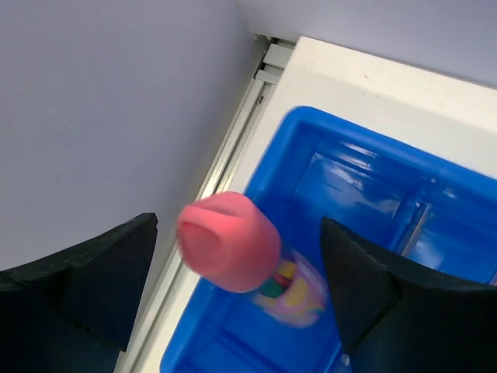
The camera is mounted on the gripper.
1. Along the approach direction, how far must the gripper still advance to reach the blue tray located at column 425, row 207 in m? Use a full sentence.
In the pointing direction, the distance still to close between the jaws and the blue tray is 0.051 metres.
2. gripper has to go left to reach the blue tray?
no
